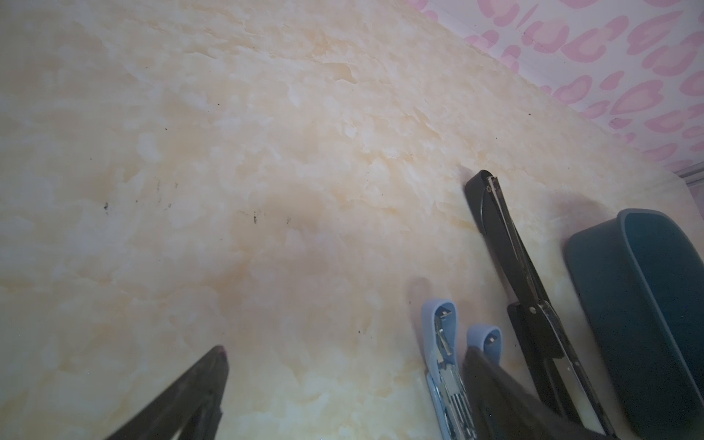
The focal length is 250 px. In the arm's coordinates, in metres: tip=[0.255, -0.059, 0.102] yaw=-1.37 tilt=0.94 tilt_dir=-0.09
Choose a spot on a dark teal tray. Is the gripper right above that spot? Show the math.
Dark teal tray: pixel (634, 261)
Spot straight below the gripper: (292, 350)
Error right in the picture ≈ 0.326 m
Error up in the picture ≈ 0.069 m
Picture right, in the arm's axes = (cos(yaw), sin(yaw)) = (cos(-1.37), sin(-1.37)) = (0.199, -0.980)
Picture up, in the arm's axes = (-sin(yaw), cos(yaw)) = (0.980, 0.199)
Move = error right × picture right + error up × picture up = 0.326 × (0.199, -0.980) + 0.069 × (0.980, 0.199) = (0.132, -0.306) m
Target = tip + move = (0.255, -0.059) + (0.132, -0.306) = (0.387, -0.365) m
Length of the move = √(0.132² + (-0.306)²) = 0.333 m
Lined up (within 0.02 m)? 0.333 ≥ 0.02, so no
